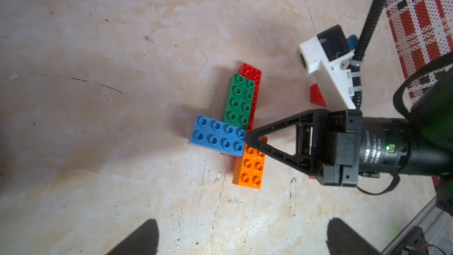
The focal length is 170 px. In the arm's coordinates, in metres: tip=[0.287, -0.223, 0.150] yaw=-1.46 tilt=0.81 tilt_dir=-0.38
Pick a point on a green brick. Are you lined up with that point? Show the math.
Green brick: pixel (239, 100)
Spot straight below the gripper: (193, 197)
Gap right in the image ≈ 0.042 m
Gap up in the image ≈ 0.111 m
Image right, in the arm's axes = (cos(yaw), sin(yaw)) = (cos(-1.46), sin(-1.46)) = (0.111, -0.994)
Image up, in the arm's axes = (-sin(yaw), cos(yaw)) = (0.994, 0.111)
Move = gap right * image right + gap up * image up = 0.042 * (0.111, -0.994) + 0.111 * (0.994, 0.111) = (0.115, -0.029) m
Target = tip + move = (0.287, -0.223) + (0.115, -0.029) = (0.402, -0.252) m
Length of the move = sqrt(0.115^2 + (-0.029)^2) = 0.119 m
Lined up (within 0.02 m)? 0.119 >= 0.02, so no
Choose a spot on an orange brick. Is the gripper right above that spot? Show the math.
Orange brick: pixel (251, 168)
Spot straight below the gripper: (193, 197)
Gap right in the image ≈ 0.059 m
Gap up in the image ≈ 0.033 m
Image right, in the arm's axes = (cos(yaw), sin(yaw)) = (cos(-1.46), sin(-1.46)) = (0.111, -0.994)
Image up, in the arm's axes = (-sin(yaw), cos(yaw)) = (0.994, 0.111)
Move = gap right * image right + gap up * image up = 0.059 * (0.111, -0.994) + 0.033 * (0.994, 0.111) = (0.039, -0.055) m
Target = tip + move = (0.287, -0.223) + (0.039, -0.055) = (0.326, -0.278) m
Length of the move = sqrt(0.039^2 + (-0.055)^2) = 0.067 m
Lined up (within 0.02 m)? 0.067 >= 0.02, so no
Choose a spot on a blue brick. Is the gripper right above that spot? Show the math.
Blue brick: pixel (219, 135)
Spot straight below the gripper: (193, 197)
Gap right in the image ≈ 0.018 m
Gap up in the image ≈ 0.068 m
Image right, in the arm's axes = (cos(yaw), sin(yaw)) = (cos(-1.46), sin(-1.46)) = (0.111, -0.994)
Image up, in the arm's axes = (-sin(yaw), cos(yaw)) = (0.994, 0.111)
Move = gap right * image right + gap up * image up = 0.018 * (0.111, -0.994) + 0.068 * (0.994, 0.111) = (0.070, -0.010) m
Target = tip + move = (0.287, -0.223) + (0.070, -0.010) = (0.357, -0.233) m
Length of the move = sqrt(0.070^2 + (-0.010)^2) = 0.071 m
Lined up (within 0.02 m)? 0.071 >= 0.02, so no
